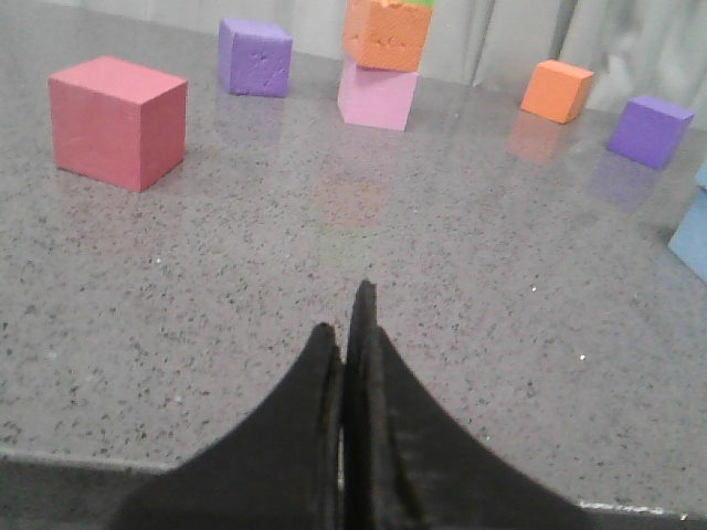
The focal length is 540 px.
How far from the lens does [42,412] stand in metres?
0.204

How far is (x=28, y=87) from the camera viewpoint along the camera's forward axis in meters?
0.452

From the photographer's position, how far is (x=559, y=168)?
1.790ft

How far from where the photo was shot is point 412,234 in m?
0.372

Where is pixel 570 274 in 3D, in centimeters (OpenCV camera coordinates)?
(14.7, 2.3, 37.0)

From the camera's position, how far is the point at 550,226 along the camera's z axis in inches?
16.74

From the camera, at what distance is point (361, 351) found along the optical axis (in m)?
0.102

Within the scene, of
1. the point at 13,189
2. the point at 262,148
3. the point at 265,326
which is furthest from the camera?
the point at 262,148

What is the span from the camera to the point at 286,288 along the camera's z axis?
0.295 meters

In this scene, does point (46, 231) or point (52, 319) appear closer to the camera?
point (52, 319)

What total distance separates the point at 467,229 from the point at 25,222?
0.918 feet

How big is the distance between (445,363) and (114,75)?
0.267 m

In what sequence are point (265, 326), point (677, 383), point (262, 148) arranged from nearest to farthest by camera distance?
point (265, 326), point (677, 383), point (262, 148)

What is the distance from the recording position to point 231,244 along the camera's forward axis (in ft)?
1.047

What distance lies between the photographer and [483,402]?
0.253 metres

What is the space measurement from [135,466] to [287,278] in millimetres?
130

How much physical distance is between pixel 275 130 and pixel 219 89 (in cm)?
10.2

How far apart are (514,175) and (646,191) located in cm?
14.3

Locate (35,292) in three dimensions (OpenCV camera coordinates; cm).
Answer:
(-14.9, 2.4, 25.6)

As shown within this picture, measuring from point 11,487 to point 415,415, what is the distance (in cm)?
18.3

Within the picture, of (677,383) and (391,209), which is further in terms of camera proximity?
(391,209)

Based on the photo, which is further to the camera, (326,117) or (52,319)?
(326,117)

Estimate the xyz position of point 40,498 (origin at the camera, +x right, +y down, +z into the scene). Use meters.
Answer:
(-0.112, 0.092, 0.194)
